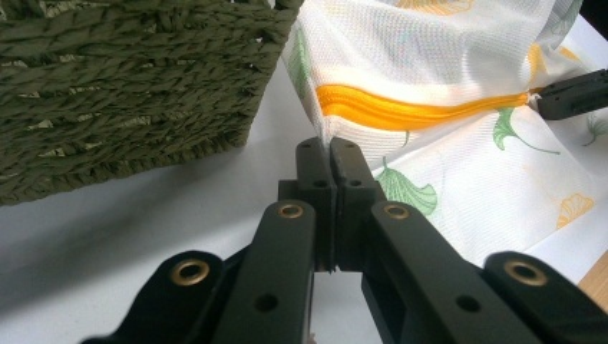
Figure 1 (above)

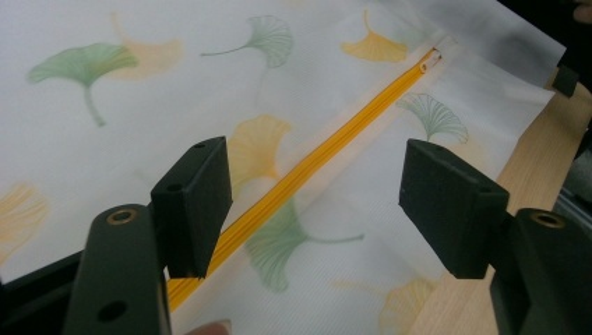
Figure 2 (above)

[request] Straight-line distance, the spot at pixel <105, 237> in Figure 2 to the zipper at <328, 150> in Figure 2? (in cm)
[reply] approx. 14.4 centimetres
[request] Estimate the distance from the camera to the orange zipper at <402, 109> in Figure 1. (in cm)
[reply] approx. 16.5 centimetres
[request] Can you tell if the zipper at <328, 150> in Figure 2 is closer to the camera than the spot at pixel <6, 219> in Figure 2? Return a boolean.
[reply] false
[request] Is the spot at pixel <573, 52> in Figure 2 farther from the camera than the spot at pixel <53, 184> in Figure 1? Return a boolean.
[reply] true
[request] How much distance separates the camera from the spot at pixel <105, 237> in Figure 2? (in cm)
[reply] approx. 6.3 centimetres
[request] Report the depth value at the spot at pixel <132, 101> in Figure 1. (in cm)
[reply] approx. 8.4 centimetres
